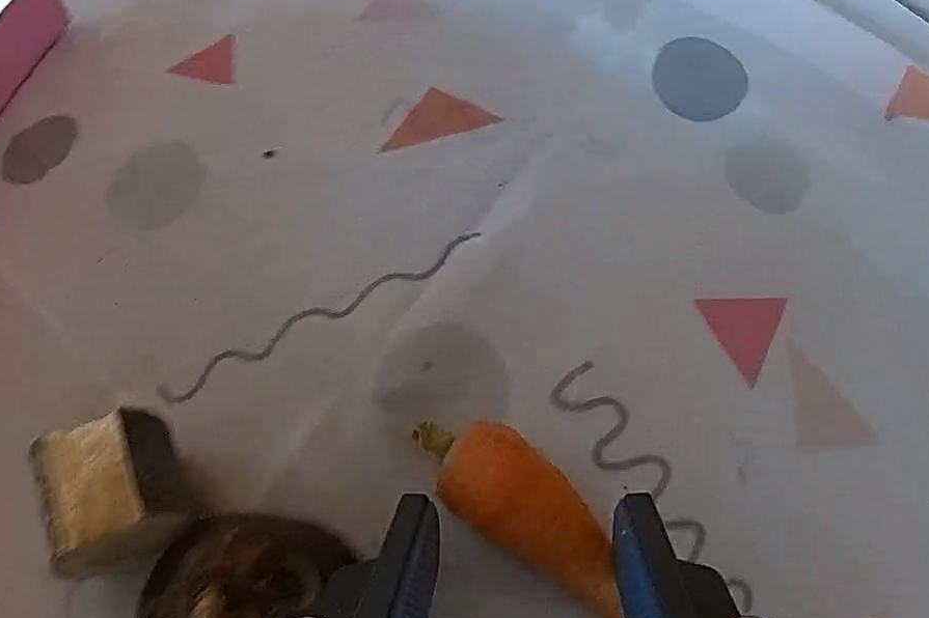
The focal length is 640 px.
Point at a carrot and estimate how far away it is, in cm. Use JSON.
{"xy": [498, 481], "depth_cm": 12.2}
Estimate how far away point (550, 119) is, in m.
0.18
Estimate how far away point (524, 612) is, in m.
0.12
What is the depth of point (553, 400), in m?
0.14
